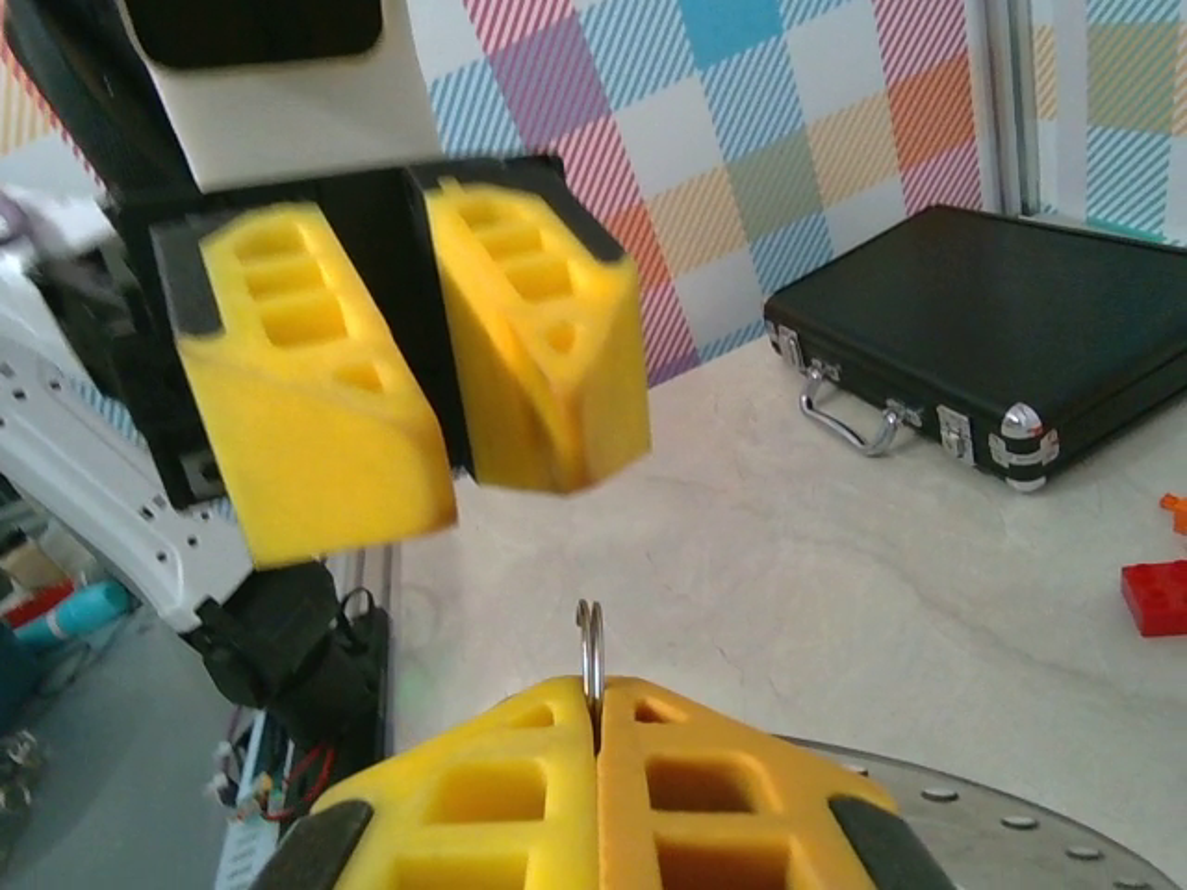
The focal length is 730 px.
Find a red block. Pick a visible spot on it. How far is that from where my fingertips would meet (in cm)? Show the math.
Where the fingertips would meet: pixel (596, 722), depth ≈ 9.3 cm
Red block: pixel (1154, 597), depth ≈ 35.9 cm
Forward = object depth − fingertip depth = 35.9 − 9.3 = 26.6 cm
Right of the fingertips ≈ 28.2 cm
Down from the fingertips ≈ 4.0 cm
Total distance = √(forward² + right² + down²) = √(26.6² + 28.2² + 4.0²) = 39.0 cm
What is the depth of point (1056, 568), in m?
0.413
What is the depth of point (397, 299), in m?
0.149
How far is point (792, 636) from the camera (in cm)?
44.5
